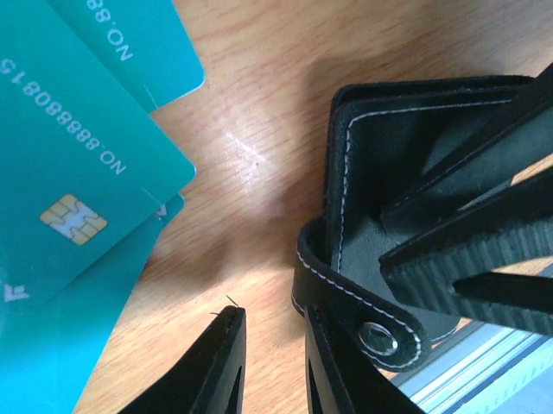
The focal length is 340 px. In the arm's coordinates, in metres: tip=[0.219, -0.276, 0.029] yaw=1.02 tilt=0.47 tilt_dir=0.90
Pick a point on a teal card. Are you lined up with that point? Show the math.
Teal card: pixel (139, 39)
Spot straight below the gripper: (249, 281)
Gap right in the picture ≈ -0.021 m
Gap up in the picture ≈ 0.073 m
Picture right, in the arm's axes = (cos(yaw), sin(yaw)) = (cos(1.02), sin(1.02)) = (0.523, 0.852)
Picture up, in the arm's axes = (-sin(yaw), cos(yaw)) = (-0.852, 0.523)
Move = gap right × picture right + gap up × picture up = -0.021 × (0.523, 0.852) + 0.073 × (-0.852, 0.523) = (-0.073, 0.020) m
Goal = tip + move = (0.219, -0.276) + (-0.073, 0.020) = (0.146, -0.256) m
Length of the move = √((-0.073)² + 0.020²) = 0.076 m
Lined up (within 0.02 m)? 0.076 ≥ 0.02, so no
